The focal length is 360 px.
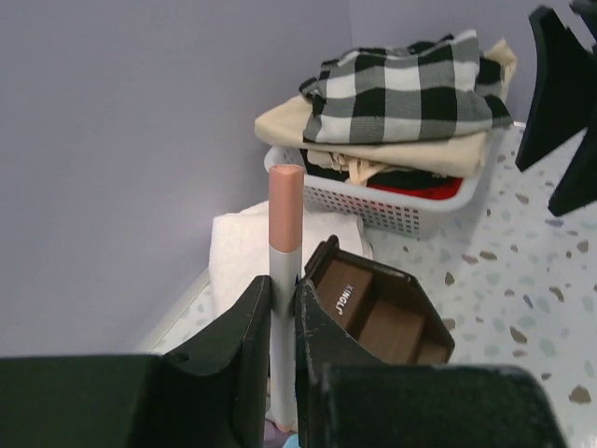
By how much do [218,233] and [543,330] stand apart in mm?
408

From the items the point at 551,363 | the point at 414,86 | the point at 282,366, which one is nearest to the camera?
the point at 282,366

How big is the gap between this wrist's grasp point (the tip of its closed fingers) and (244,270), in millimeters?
324

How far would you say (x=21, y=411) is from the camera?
3.0 centimetres

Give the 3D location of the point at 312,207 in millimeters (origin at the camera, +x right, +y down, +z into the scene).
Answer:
(11, -28, 538)

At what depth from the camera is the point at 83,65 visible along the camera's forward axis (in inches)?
13.07

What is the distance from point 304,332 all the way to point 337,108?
39.9cm

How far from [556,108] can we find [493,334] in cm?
23.1

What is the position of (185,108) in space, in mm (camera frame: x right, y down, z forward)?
(-144, -143, 437)

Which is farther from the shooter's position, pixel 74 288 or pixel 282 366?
pixel 74 288

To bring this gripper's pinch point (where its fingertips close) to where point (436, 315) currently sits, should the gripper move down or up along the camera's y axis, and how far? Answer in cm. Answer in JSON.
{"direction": "down", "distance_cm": 5.3}

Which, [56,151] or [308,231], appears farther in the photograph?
[308,231]

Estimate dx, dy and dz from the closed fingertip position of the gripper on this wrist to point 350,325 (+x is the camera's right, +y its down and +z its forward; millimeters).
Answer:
(44, 53, 138)

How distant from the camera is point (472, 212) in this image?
501 millimetres

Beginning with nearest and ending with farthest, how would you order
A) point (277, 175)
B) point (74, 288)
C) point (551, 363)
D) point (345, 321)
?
1. point (277, 175)
2. point (345, 321)
3. point (551, 363)
4. point (74, 288)

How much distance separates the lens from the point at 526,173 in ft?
1.746

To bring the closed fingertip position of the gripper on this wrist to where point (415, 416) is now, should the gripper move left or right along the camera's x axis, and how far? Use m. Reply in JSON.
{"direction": "right", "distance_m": 0.017}

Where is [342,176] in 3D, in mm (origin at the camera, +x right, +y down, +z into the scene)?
(49, -64, 464)

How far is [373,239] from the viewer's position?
0.500 metres

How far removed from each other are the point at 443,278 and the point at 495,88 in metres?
0.244

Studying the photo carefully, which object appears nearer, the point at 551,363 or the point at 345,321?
the point at 345,321

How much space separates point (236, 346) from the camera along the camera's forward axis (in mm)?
80

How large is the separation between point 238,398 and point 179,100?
425mm

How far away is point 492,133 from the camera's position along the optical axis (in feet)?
1.403

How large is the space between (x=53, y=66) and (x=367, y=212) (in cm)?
35.9

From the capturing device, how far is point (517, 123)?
2.065 ft

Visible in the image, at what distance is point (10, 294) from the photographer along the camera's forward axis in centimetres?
33.3
